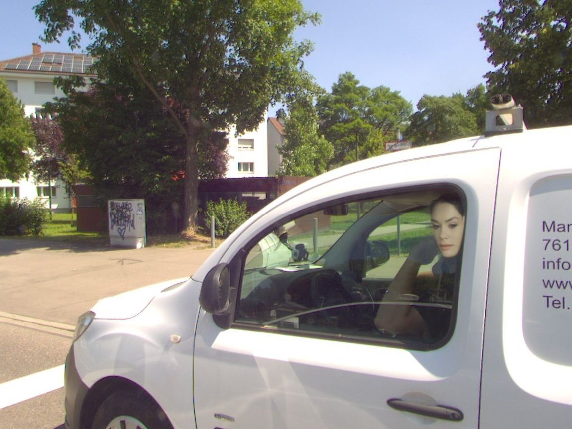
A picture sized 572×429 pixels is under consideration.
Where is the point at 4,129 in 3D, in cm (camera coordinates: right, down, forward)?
(-1715, -496, 2841)

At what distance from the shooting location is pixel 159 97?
15.2 m

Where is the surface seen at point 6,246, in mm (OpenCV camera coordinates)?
(-8716, 955, 14609)

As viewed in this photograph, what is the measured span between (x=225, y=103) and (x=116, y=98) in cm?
432

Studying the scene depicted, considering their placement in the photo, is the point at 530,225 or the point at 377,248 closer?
the point at 530,225

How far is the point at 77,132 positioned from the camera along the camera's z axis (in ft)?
53.7

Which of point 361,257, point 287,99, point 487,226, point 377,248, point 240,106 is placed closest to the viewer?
point 487,226

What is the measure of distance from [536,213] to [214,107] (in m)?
15.7

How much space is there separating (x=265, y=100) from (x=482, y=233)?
51.5 feet

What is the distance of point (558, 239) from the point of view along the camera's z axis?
1553 millimetres

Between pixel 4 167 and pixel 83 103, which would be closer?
pixel 83 103

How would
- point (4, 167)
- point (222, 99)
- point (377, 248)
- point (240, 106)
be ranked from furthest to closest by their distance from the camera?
1. point (4, 167)
2. point (222, 99)
3. point (240, 106)
4. point (377, 248)

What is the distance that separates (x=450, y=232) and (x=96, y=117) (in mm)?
15225

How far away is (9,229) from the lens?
1896cm

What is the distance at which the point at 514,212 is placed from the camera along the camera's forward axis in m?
1.62

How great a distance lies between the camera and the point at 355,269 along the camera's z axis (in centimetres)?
343

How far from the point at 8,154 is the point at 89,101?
52.2 ft

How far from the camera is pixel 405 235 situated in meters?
1.77

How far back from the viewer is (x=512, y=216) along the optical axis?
1.59 metres

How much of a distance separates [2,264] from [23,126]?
22.4 metres

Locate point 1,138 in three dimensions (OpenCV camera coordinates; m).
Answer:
(-16.96, -4.36, 27.72)

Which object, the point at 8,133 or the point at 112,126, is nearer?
the point at 112,126

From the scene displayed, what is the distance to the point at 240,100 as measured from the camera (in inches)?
627
